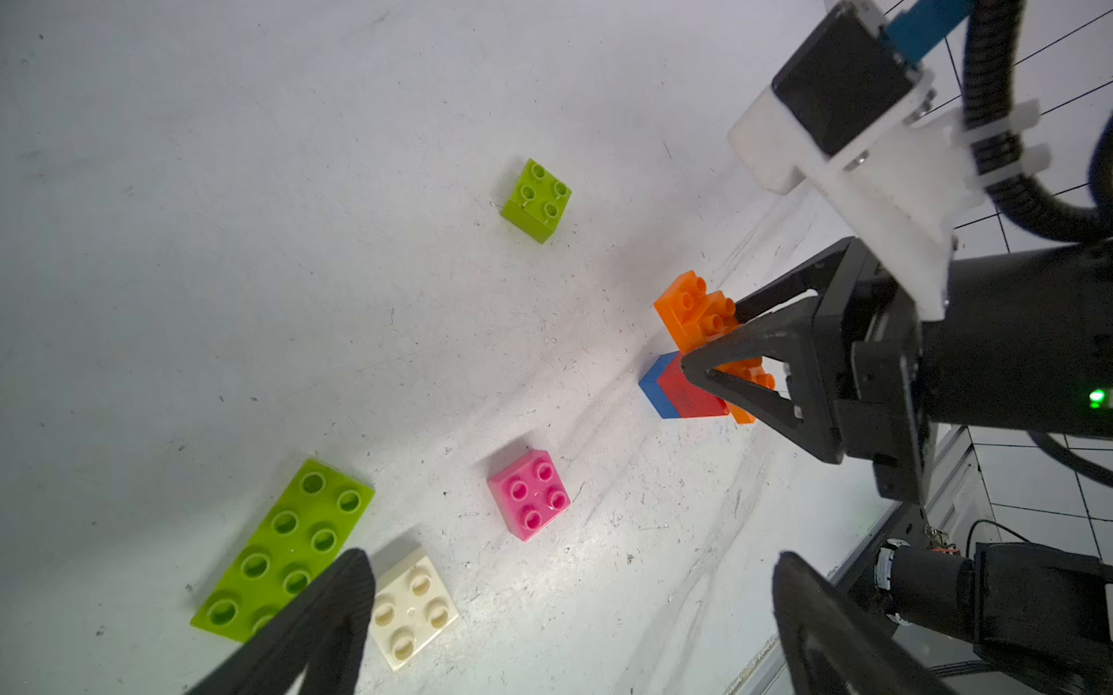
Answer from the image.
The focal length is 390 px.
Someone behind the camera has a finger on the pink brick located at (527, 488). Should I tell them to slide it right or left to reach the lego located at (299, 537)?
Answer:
Left.
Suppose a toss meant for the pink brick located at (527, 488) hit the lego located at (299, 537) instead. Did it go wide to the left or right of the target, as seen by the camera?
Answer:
Left.
